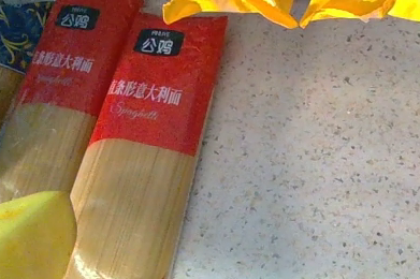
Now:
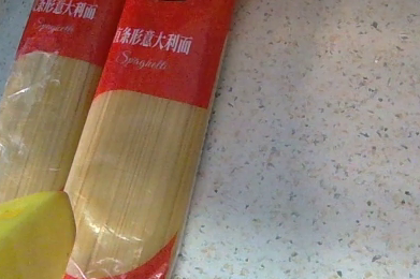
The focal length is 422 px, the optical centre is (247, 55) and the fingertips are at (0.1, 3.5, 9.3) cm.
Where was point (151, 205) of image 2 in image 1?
[140, 248]
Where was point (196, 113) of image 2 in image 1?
[184, 160]
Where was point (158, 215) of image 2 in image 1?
[147, 258]
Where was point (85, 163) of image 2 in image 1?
[78, 208]
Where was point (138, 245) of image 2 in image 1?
out of view
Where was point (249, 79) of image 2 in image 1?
[234, 129]
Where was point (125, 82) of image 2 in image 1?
[118, 130]
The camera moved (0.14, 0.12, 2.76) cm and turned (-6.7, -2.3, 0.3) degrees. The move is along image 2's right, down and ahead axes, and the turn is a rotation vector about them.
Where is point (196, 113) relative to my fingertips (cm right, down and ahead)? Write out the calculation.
In image 1: (184, 160)
Lens distortion: small
With the camera's turn undone = (184, 160) rotated by (6.7, 2.3, -0.3) degrees = (203, 109)
Parallax in x = 203 - 196 = 7 px, too small to triangulate
Depth by eye ≈ 25.7 cm
Right of the camera = (x - centre x) · depth / focal length = (196 - 247) · 25.7 / 422 = -3.1 cm
Down from the camera = (y - centre y) · depth / focal length = (113 - 55) · 25.7 / 422 = 3.5 cm
From the fingertips = (right, down, depth) - fingertips = (-3.1, 3.5, 25.7) - (0.1, 3.5, 9.3) = (-3.2, 0.0, 16.4) cm
Would closing now pinch that exact spot? no
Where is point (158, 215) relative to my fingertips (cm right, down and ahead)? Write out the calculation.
In image 1: (147, 258)
Lens distortion: small, but the parallax is too slight for a reliable depth
Depth by eye ≈ 24.2 cm
Right of the camera = (x - centre x) · depth / focal length = (158 - 247) · 24.2 / 422 = -5.1 cm
Down from the camera = (y - centre y) · depth / focal length = (215 - 55) · 24.2 / 422 = 9.2 cm
From the fingertips = (right, down, depth) - fingertips = (-5.1, 9.2, 24.2) - (0.1, 3.5, 9.3) = (-5.2, 5.7, 14.9) cm
Would closing now pinch that exact spot? no
